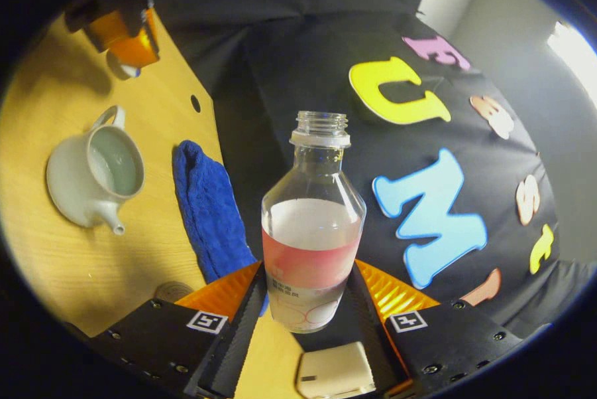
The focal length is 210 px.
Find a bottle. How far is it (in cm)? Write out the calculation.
Pixel: (313, 205)
Opposite edges: (262, 222), (363, 222)
Span in pixels = 363 − 262 = 101 px
Real span ≈ 5.2 cm
Distance = focal length × real span ÷ span in pixels = 210 × 5.2 ÷ 101 = 10.8 cm
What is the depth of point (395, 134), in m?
0.58
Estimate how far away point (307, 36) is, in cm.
76.5
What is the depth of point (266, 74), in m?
0.68
